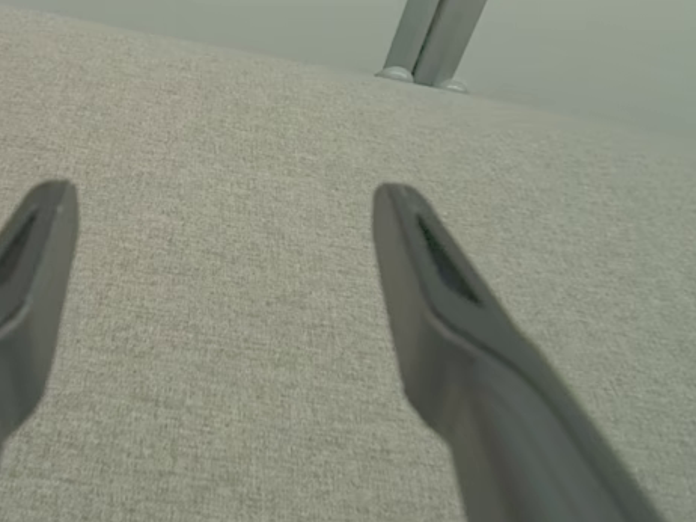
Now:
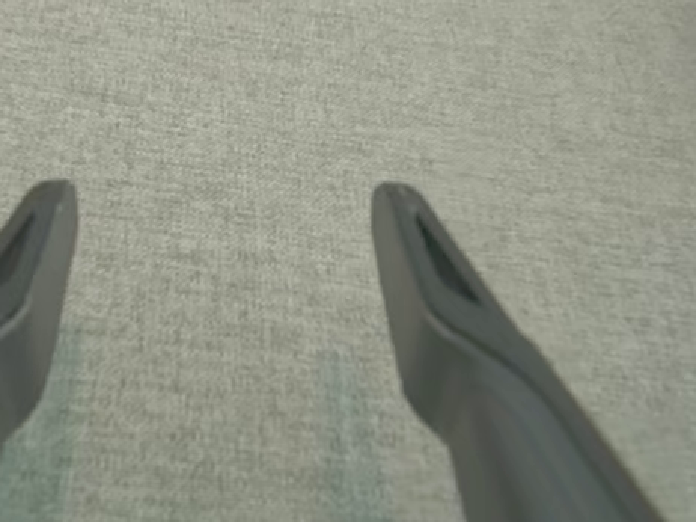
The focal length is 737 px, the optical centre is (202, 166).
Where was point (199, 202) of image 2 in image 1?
[224, 490]
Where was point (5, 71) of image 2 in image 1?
[89, 383]
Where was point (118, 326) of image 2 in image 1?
out of view
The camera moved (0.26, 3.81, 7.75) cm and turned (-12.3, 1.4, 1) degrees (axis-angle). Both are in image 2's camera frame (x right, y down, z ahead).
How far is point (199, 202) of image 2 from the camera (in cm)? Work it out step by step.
Same point in image 1: (224, 490)
Lens distortion: small
Corrected for the turn = (224, 490) rotated by (12.3, -1.4, -1) degrees = (209, 315)
Parallax in y = 315 − 202 = 113 px
Pixels from centre = 315 − 166 = 149 px
Depth = (focal length × move down − pixels from centre × move ahead) ÷ parallax = (737 × 3.81 − 149 × 7.75) ÷ 113 = (2807.97 − 1154.75) ÷ 113 = 1653.22 ÷ 113 = 14.6 cm
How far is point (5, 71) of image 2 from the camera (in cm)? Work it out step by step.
Same point in image 1: (89, 383)
Lens distortion: small
Corrected for the turn = (89, 383) rotated by (12.3, -1.4, -1) degrees = (77, 221)
Parallax in y = 221 − 71 = 150 px
Pixels from centre = 221 − 166 = 55 px
Depth = (focal length × move down − pixels from centre × move ahead) ÷ parallax = (737 × 3.81 − 55 × 7.75) ÷ 150 = (2807.97 − 426.25) ÷ 150 = 2381.72 ÷ 150 = 15.9 cm
